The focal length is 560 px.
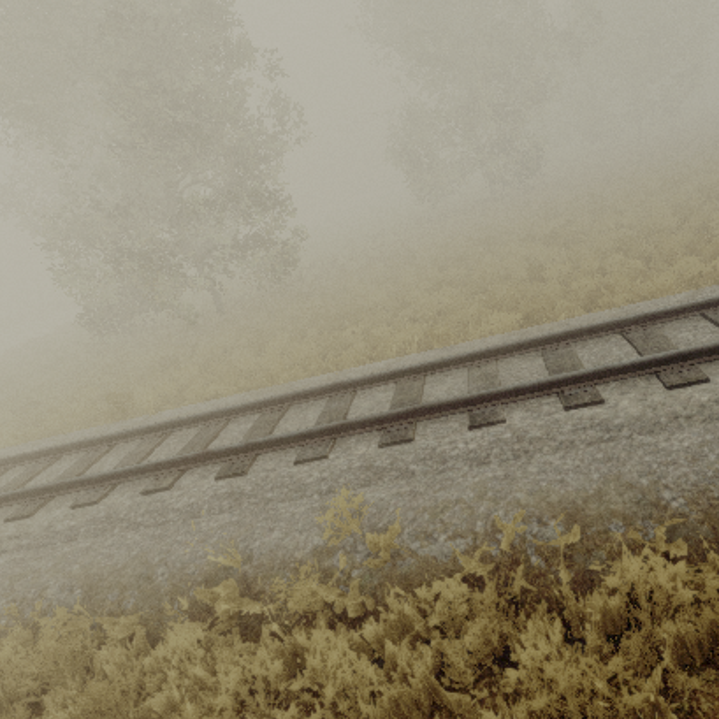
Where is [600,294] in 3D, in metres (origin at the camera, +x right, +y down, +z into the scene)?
(4.70, -1.24, 10.68)

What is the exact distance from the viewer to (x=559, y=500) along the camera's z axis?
16.1 ft

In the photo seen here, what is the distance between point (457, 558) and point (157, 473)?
15.2 feet

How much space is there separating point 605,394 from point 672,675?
3.22m

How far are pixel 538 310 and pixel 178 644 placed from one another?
27.3 feet

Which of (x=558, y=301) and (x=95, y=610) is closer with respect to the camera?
(x=95, y=610)

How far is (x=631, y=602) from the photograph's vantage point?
4199 millimetres

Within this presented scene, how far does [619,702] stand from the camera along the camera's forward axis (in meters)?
3.21

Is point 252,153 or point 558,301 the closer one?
point 558,301

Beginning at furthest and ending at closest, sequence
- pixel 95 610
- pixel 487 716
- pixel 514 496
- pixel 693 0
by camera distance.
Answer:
pixel 693 0, pixel 95 610, pixel 514 496, pixel 487 716

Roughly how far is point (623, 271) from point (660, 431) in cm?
749

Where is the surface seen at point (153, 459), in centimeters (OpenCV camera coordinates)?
(-303, 152, 857)

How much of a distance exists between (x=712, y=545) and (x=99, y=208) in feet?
65.3

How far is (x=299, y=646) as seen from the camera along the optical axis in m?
4.65

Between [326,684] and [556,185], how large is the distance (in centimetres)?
3092

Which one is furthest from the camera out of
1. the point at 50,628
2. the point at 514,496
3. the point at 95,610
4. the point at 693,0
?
the point at 693,0

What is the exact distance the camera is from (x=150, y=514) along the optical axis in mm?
7004

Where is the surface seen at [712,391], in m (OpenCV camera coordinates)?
(3.63, 0.33, 5.50)

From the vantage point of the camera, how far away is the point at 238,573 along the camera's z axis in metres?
5.55

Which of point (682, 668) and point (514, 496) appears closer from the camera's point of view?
point (682, 668)

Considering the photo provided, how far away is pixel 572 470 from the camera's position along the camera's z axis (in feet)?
17.1

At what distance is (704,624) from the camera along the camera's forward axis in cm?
353
